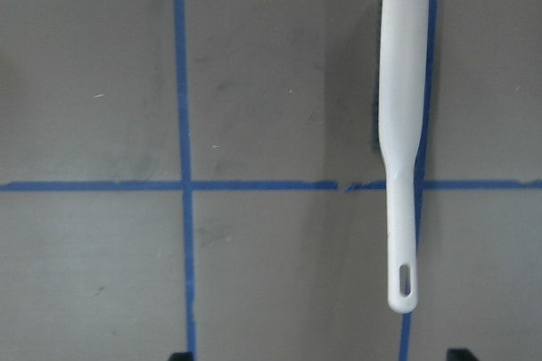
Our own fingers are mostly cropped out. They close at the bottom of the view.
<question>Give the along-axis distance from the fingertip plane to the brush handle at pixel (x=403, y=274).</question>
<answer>Roughly 8.3in ahead of the tips.</answer>
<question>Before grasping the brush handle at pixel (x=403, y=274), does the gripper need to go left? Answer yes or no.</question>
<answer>No.</answer>
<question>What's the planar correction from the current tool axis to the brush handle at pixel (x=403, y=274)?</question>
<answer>Move 3.6in right and 0.8in down.</answer>
